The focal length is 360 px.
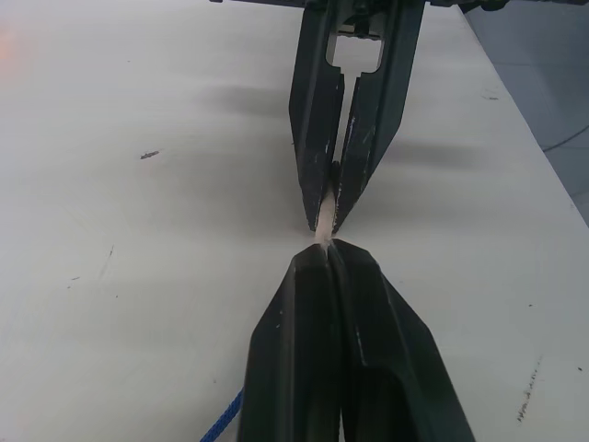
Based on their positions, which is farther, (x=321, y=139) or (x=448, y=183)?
(x=448, y=183)

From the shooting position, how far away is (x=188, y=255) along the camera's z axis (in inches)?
4.76

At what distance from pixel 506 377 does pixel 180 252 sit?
0.345 feet

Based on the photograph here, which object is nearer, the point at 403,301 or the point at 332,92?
the point at 403,301

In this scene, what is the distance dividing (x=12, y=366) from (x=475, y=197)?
16.1 cm

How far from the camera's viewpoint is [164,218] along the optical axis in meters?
0.13

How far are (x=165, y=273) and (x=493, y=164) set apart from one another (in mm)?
134

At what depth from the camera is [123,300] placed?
0.11 meters

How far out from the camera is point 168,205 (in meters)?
0.13

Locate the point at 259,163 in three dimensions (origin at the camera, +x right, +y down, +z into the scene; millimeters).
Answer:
(-14, -22, 145)

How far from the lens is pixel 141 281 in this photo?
116 millimetres

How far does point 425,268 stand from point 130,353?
0.09 metres

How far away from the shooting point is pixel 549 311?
111 millimetres

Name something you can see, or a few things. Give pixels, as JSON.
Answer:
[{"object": "dark-blue string", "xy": [221, 421]}]

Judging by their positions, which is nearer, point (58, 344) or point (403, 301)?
point (403, 301)

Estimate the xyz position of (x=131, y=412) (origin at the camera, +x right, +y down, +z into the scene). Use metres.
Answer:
(-0.043, 0.051, 0.094)

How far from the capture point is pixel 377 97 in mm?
104

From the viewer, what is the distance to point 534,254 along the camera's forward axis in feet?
0.40
